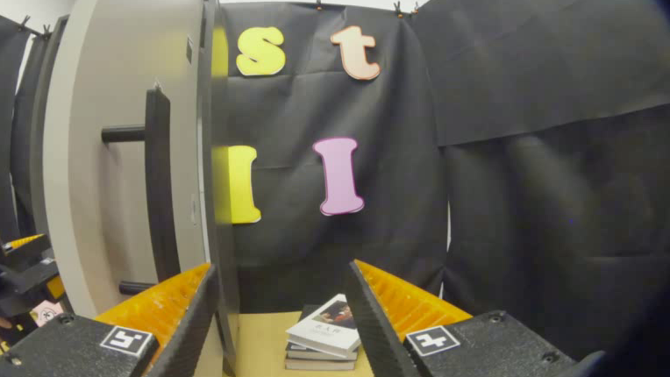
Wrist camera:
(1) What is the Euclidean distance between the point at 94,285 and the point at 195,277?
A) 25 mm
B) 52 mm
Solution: B
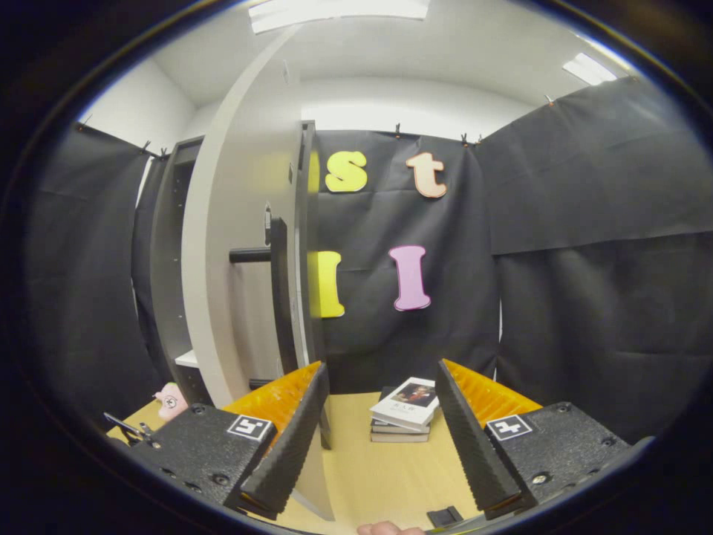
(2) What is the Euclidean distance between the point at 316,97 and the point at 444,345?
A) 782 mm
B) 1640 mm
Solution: B
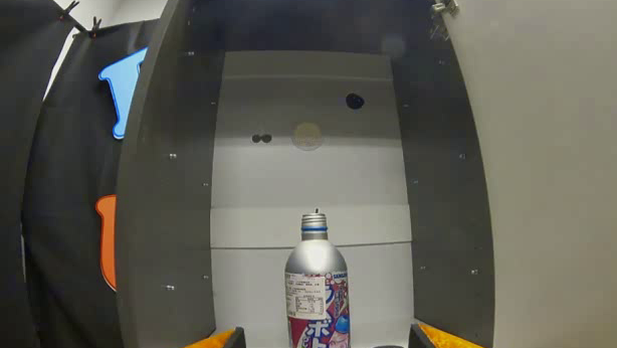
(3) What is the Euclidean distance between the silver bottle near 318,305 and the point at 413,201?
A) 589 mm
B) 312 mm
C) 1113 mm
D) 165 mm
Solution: B
